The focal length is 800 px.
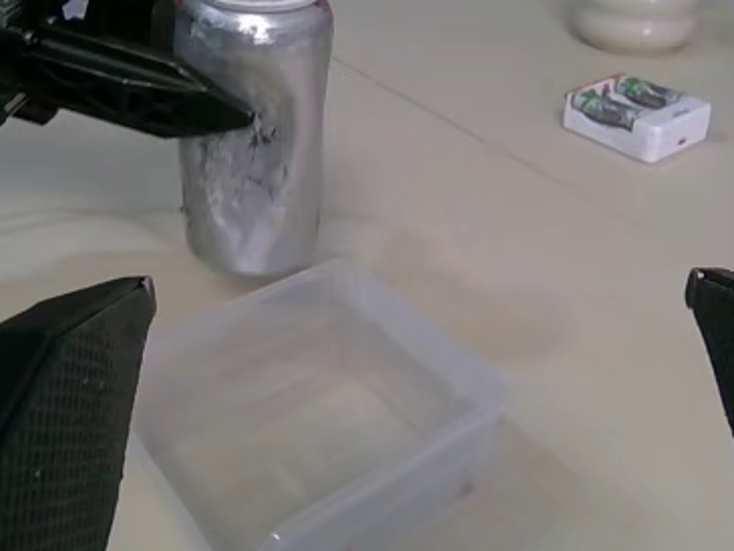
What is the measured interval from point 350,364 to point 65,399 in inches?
10.59

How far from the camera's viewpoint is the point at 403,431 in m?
0.313

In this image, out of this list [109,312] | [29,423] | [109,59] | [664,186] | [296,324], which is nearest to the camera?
[29,423]

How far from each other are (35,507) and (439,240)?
370mm

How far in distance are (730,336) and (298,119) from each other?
23.6 centimetres

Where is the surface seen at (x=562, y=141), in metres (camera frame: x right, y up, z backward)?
(0.131, 0.091, -0.533)

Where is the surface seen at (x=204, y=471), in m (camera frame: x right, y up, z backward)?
(-0.060, -0.072, -0.297)

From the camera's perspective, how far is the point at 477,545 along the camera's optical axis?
27.0 cm

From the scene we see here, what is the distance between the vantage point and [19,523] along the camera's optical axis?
65 mm

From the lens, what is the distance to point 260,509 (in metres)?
0.284

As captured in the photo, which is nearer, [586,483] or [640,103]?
[586,483]

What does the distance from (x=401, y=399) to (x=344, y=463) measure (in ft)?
0.129

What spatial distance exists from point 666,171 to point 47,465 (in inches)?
19.08

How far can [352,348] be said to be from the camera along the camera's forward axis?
0.348m

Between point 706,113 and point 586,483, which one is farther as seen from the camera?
point 706,113

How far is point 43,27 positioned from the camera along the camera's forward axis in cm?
26.8

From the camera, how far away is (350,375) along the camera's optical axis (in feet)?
1.110

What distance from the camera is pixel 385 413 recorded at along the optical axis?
320 mm

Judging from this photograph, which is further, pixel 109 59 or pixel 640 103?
pixel 640 103

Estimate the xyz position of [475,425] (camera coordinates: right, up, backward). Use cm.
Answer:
(3.7, -5.1, -27.7)

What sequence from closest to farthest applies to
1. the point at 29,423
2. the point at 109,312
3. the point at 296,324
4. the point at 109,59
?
the point at 29,423, the point at 109,312, the point at 109,59, the point at 296,324

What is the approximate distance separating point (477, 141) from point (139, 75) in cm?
30.5

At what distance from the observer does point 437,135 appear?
53.9 cm
